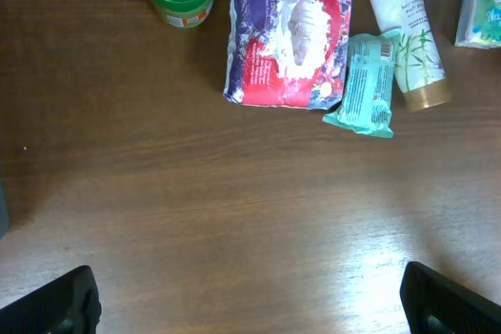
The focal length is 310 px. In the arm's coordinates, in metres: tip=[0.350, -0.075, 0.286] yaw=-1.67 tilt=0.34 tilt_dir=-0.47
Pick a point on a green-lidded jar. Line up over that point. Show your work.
Green-lidded jar: at (184, 13)
Going straight down, the gripper lands at: (220, 165)
Gap right in the image ≈ -0.037 m
Gap up in the image ≈ 0.155 m
Image right, in the arm's axes = (cos(yaw), sin(yaw)) = (cos(-1.67), sin(-1.67)) = (-0.099, -0.995)
Image up, in the arm's axes = (-sin(yaw), cos(yaw)) = (0.995, -0.099)
Move = gap right × image right + gap up × image up = -0.037 × (-0.099, -0.995) + 0.155 × (0.995, -0.099) = (0.158, 0.021) m
Target = tip + move = (0.350, -0.075) + (0.158, 0.021) = (0.508, -0.054) m
Distance to move = √(0.158² + 0.021²) = 0.159 m
Lined up already (within 0.02 m)? 0.159 ≥ 0.02, so no
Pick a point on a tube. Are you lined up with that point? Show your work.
Tube: at (427, 88)
Going straight down, the gripper lands at: (220, 165)
Gap right in the image ≈ 0.237 m
Gap up in the image ≈ 0.095 m
Image right, in the arm's axes = (cos(yaw), sin(yaw)) = (cos(-1.67), sin(-1.67)) = (-0.099, -0.995)
Image up, in the arm's axes = (-sin(yaw), cos(yaw)) = (0.995, -0.099)
Move = gap right × image right + gap up × image up = 0.237 × (-0.099, -0.995) + 0.095 × (0.995, -0.099) = (0.071, -0.245) m
Target = tip + move = (0.350, -0.075) + (0.071, -0.245) = (0.421, -0.320) m
Distance to move = √(0.071² + (-0.245)²) = 0.255 m
Lined up (within 0.02 m)? 0.255 ≥ 0.02, so no
